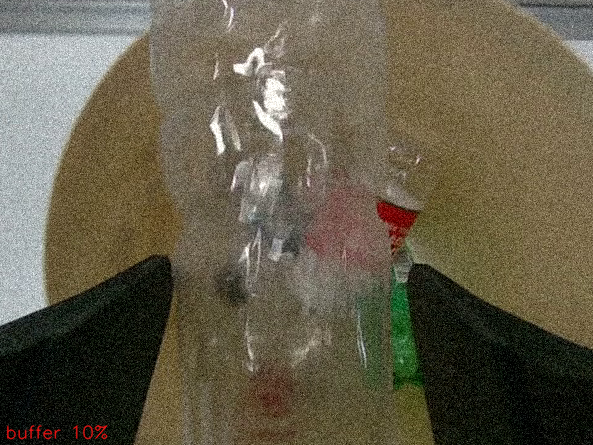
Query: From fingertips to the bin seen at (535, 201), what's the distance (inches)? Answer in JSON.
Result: {"result_in": 6.1}
